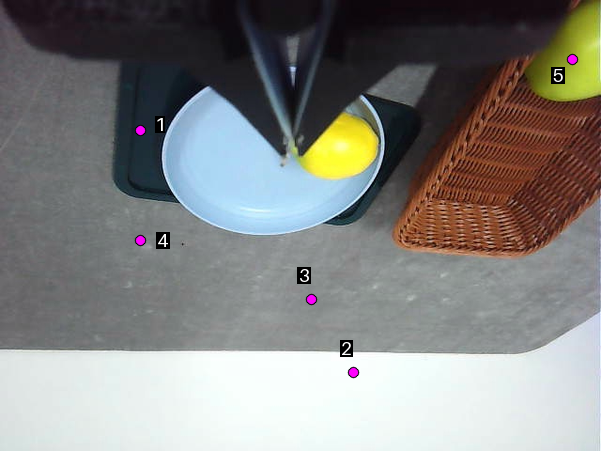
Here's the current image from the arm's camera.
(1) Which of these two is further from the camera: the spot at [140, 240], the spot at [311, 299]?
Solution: the spot at [311, 299]
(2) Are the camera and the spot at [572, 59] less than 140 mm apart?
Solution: no
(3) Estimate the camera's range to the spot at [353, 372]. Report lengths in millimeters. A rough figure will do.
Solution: 801 mm
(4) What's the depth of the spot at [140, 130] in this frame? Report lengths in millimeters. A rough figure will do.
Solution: 368 mm
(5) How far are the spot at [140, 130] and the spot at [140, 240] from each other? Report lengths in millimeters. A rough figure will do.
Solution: 161 mm
